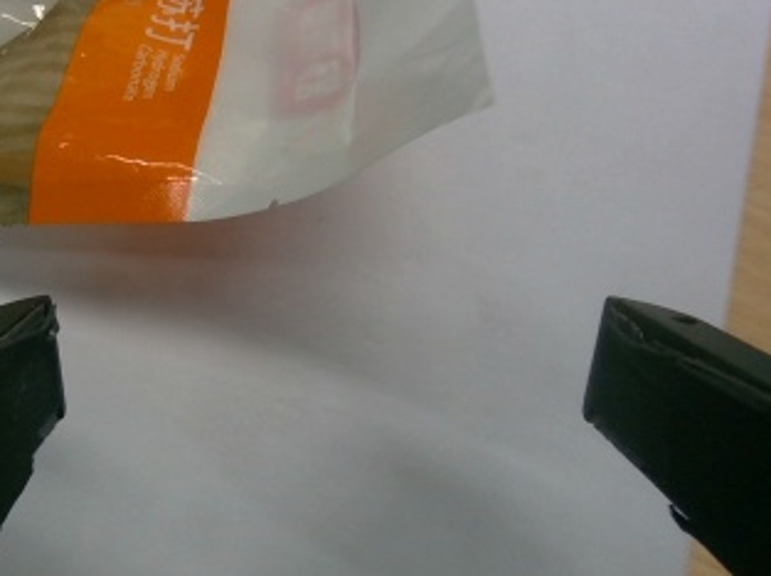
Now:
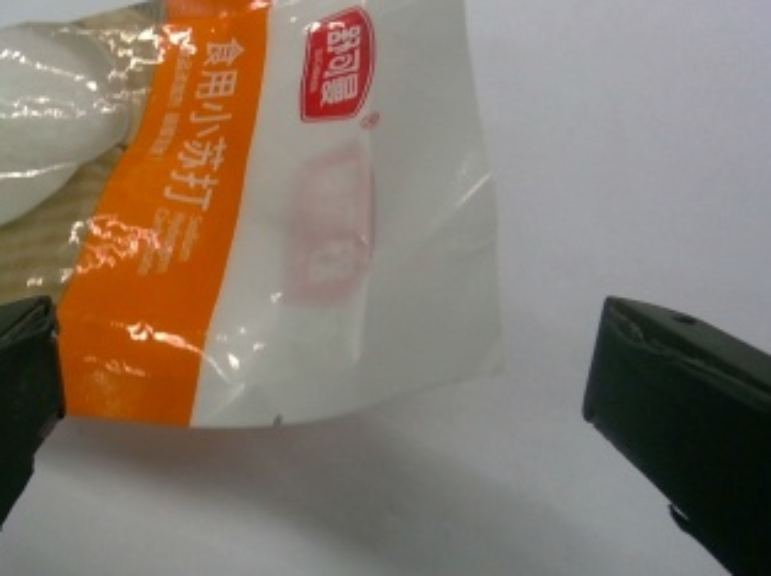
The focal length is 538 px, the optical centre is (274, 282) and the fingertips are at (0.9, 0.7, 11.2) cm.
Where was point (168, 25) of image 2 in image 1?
out of view
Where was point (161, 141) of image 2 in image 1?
out of view
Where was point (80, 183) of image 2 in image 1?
[57, 18]
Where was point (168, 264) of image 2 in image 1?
[154, 92]
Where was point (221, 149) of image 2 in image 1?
out of view
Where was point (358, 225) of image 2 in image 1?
[343, 48]
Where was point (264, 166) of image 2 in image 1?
[246, 10]
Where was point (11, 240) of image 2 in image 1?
out of view
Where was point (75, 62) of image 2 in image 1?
out of view
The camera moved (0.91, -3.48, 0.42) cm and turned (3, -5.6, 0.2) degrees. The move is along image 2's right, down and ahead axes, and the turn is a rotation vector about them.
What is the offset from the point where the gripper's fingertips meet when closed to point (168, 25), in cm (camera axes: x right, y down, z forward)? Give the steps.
Same point in image 1: out of view, so can't triangulate
Depth by eye ≈ 18.1 cm
Right of the camera = (x - centre x) × depth / focal length = (168 - 274) × 18.1 / 538 = -3.6 cm
Down from the camera = (y - centre y) × depth / focal length = (25 - 282) × 18.1 / 538 = -8.6 cm
From the fingertips = (right, down, depth) - fingertips = (-3.6, -8.6, 18.1) - (0.9, 0.7, 11.2) = (-4.5, -9.3, 6.9) cm
Would closing now pinch that exact spot? no
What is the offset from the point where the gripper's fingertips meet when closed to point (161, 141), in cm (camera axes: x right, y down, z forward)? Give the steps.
Same point in image 1: out of view, so can't triangulate
Depth by eye ≈ 15.6 cm
Right of the camera = (x - centre x) × depth / focal length = (161 - 274) × 15.6 / 538 = -3.3 cm
Down from the camera = (y - centre y) × depth / focal length = (141 - 282) × 15.6 / 538 = -4.1 cm
From the fingertips = (right, down, depth) - fingertips = (-3.3, -4.1, 15.6) - (0.9, 0.7, 11.2) = (-4.2, -4.8, 4.4) cm
Would closing now pinch that exact spot? no
